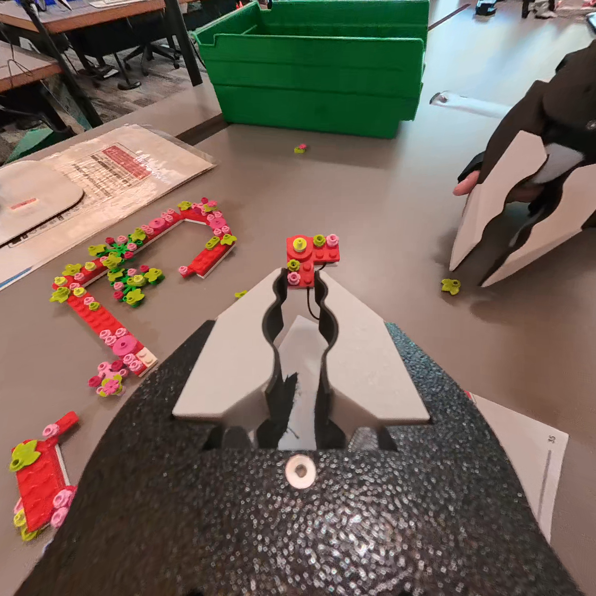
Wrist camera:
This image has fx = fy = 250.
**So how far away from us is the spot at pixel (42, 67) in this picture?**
Somewhere near 992 mm.

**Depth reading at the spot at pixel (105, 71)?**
Roughly 2888 mm from the viewpoint.

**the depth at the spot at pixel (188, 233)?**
Around 262 mm.

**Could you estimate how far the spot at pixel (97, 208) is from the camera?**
290 mm, roughly.

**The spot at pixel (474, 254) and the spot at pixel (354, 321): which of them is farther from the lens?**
That's the spot at pixel (474, 254).

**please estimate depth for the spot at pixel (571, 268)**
Around 218 mm.

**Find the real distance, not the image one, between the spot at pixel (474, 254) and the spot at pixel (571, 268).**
My estimate is 78 mm.

